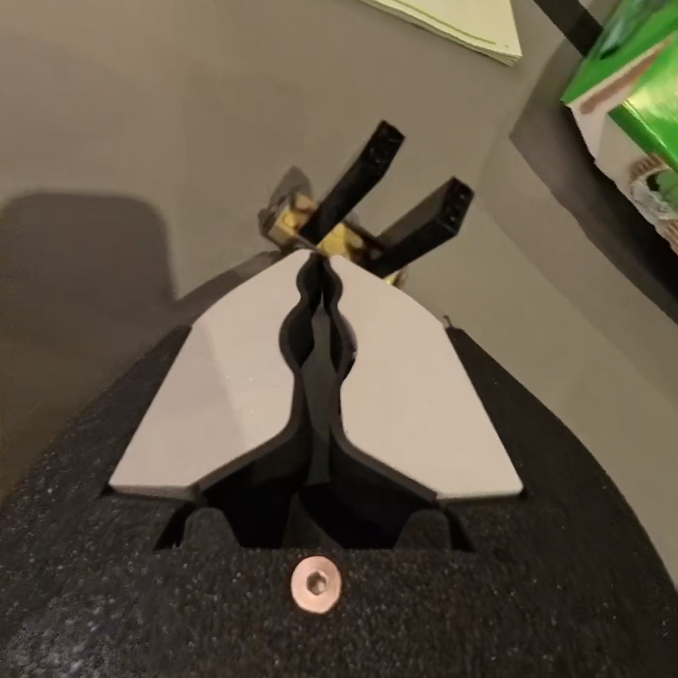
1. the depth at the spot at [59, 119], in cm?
12.7 cm
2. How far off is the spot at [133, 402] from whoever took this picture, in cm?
7.7 cm
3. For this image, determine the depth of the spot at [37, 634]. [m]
0.048 m
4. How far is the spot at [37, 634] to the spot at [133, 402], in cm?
3.6 cm
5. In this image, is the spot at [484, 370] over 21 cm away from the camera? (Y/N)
N
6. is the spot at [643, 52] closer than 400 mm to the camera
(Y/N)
Y
